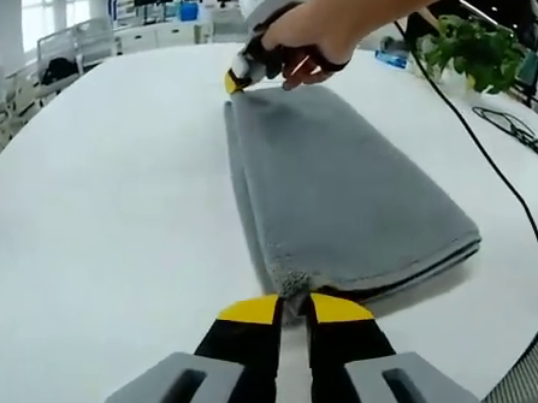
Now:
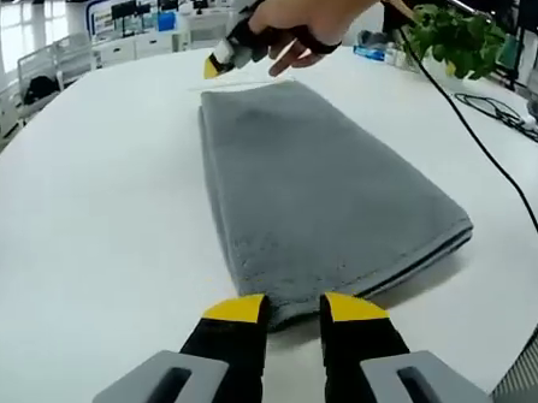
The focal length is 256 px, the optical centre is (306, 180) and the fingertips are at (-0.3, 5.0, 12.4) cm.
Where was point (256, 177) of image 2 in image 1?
[281, 177]
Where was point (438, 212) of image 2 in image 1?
[448, 223]
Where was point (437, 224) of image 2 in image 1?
[446, 234]
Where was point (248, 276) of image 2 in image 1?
[278, 270]
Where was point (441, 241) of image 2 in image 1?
[449, 251]
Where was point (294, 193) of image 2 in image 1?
[317, 195]
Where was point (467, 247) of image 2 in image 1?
[474, 259]
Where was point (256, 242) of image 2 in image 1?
[282, 240]
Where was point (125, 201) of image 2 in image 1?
[148, 190]
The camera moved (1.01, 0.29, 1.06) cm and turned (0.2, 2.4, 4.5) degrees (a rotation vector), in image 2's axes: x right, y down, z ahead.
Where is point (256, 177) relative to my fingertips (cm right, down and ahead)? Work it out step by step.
In image 1: (281, 177)
Lens distortion: small
Corrected for the turn = (281, 177) rotated by (-0.2, -2.4, -4.5) degrees = (270, 180)
Parallax in x = 270 − 256 = 14 px
Pixels from centre = 270 − 306 = -36 px
Depth = (focal length × move right − pixels from centre × move ahead) ÷ parallax = (256 × 1.01 − (-36) × 1.06) ÷ 14 = (258.56 − (-38.16)) ÷ 14 = 296.72 ÷ 14 = 21.2 cm
Right of the camera = (x − centre x) × depth ÷ focal length = (256 − 306) × 21.2 ÷ 256 = -4.1 cm
Down from the camera = (y − centre y) × depth ÷ focal length = (177 − 180) × 21.2 ÷ 256 = -0.2 cm
Offset = (right, down, depth) − fingertips = (-4.1, -0.2, 21.2) − (-0.3, 5.0, 12.4) = (-3.8, -5.2, 8.8) cm
Is that point where the fingertips would close? no
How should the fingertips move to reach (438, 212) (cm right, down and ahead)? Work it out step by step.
In image 1: (448, 223)
Lens distortion: too large to triangulate
Depth by eye ≈ 17.6 cm
Right of the camera ≈ 10.1 cm
Down from the camera ≈ 2.5 cm
Offset = (right, down, depth) − fingertips = (10.1, 2.5, 17.6) − (-0.3, 5.0, 12.4) = (10.4, -2.5, 5.2) cm
Is that point where the fingertips would close? no
